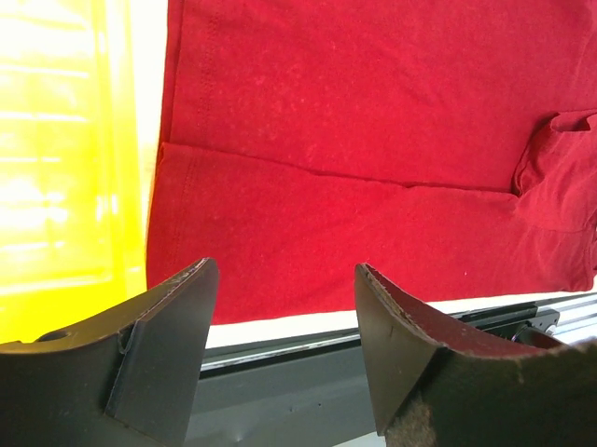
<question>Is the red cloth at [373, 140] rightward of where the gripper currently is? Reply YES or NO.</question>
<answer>YES</answer>
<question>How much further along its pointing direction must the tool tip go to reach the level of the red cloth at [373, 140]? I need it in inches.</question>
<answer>7.0 inches</answer>
